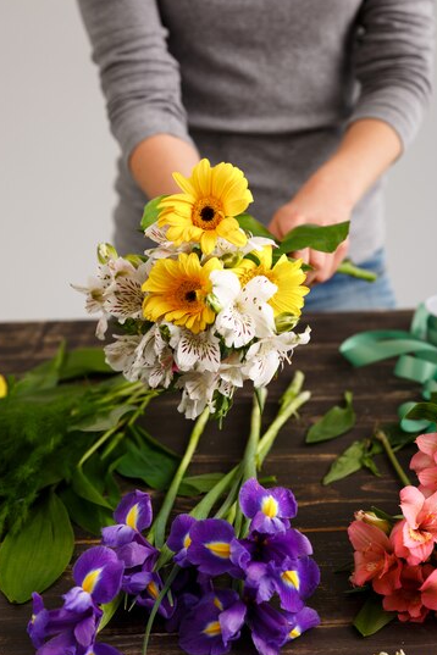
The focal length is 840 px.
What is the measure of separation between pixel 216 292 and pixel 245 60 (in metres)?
0.79

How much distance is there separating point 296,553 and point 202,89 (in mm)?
888

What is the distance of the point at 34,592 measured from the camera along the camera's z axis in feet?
2.25

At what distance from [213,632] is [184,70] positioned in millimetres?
949

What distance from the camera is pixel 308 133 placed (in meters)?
1.37

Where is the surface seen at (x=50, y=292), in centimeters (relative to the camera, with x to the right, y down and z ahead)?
(-56, -12, 280)

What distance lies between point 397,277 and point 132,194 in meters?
1.66

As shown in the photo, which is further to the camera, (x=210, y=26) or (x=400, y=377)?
(x=210, y=26)

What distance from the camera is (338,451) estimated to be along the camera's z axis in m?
0.89

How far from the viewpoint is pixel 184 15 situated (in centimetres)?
126

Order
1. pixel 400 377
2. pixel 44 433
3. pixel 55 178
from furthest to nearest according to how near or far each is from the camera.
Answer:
pixel 55 178 → pixel 400 377 → pixel 44 433

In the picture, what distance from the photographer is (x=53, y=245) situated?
8.95 ft

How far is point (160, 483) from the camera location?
2.73 ft

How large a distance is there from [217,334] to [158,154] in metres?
0.53

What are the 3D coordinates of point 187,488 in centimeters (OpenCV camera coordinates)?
(-3, 16, 82)

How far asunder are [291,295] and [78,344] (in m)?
0.54

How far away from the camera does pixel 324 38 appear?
130 centimetres

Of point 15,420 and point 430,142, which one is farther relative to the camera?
point 430,142

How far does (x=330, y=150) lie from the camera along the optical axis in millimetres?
1371

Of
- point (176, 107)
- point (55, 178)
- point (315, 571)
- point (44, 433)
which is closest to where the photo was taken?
point (315, 571)

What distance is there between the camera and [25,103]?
8.22 feet

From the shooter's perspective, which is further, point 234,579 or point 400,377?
point 400,377

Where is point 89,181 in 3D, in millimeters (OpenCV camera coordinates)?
(-403, -458, 2642)
